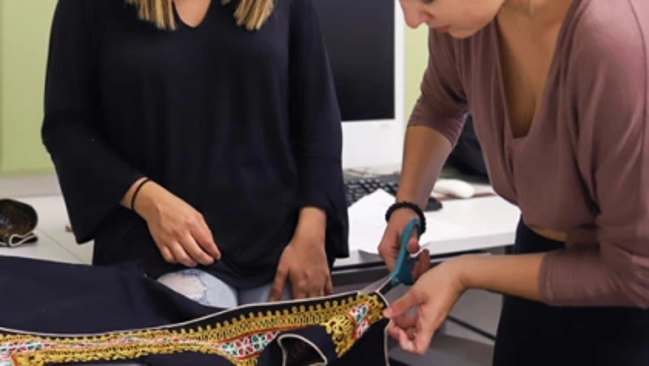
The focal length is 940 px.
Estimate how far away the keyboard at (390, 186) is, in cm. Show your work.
Opposite edges: (345, 195), (440, 201)
Physical span ~ 22.6 cm
Span in pixels = sqrt((440 - 345)**2 + (201 - 195)**2) = 95 px
Distance from the camera = focal length * physical span / span in pixels = 940 * 22.6 / 95 = 223.6 cm
